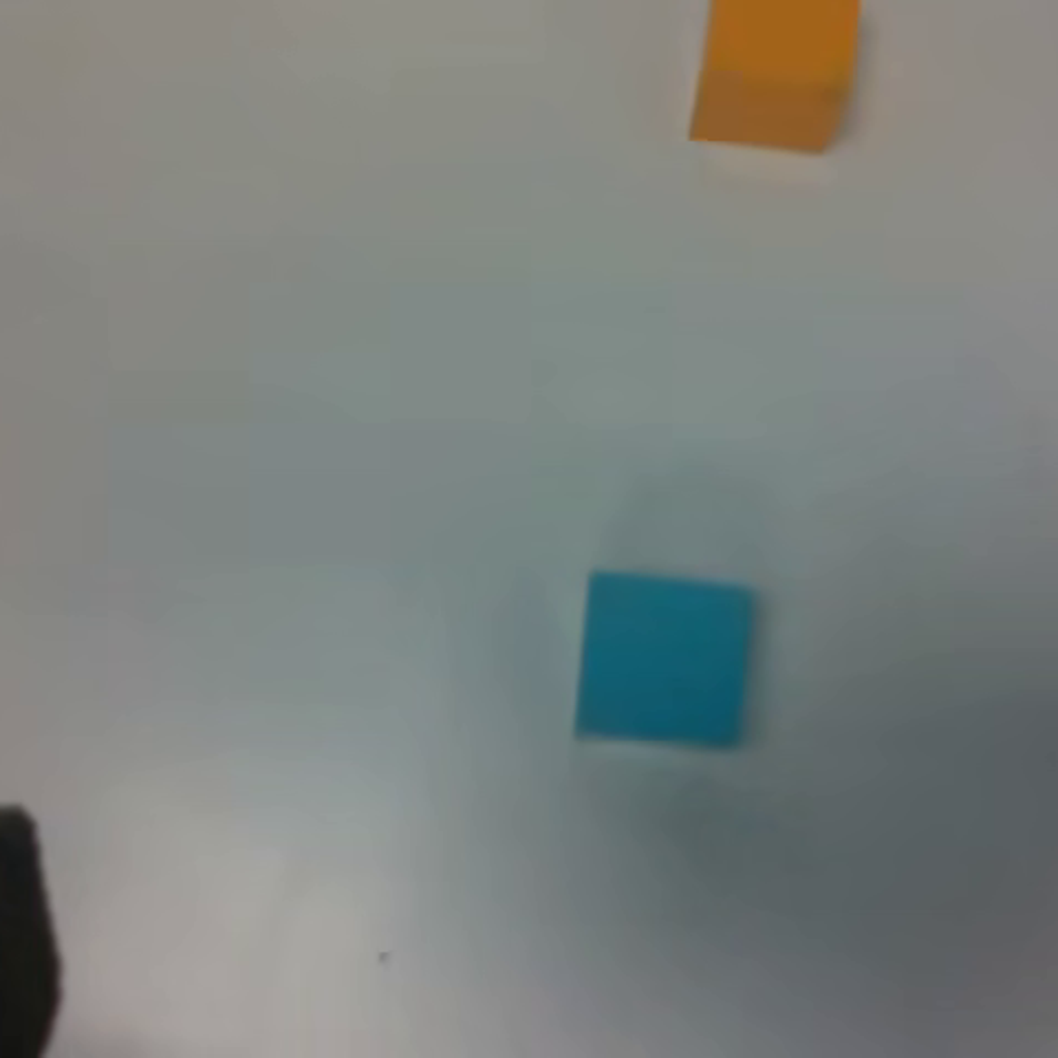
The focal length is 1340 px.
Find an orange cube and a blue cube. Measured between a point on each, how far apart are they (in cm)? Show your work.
Orange cube: pixel (774, 73), depth ~ 37.5 cm
Blue cube: pixel (664, 657), depth ~ 33.4 cm
Gap in the image plane ~ 16.2 cm
Depth gap = 37.5 - 33.4 = 4.1 cm
Total distance = sqrt(gap in the image plane**2 + depth gap**2) = sqrt(16.2**2 + 4.1**2) = 16.7 cm
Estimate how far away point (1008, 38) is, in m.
0.42
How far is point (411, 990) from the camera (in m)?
0.35
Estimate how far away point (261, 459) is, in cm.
38.9
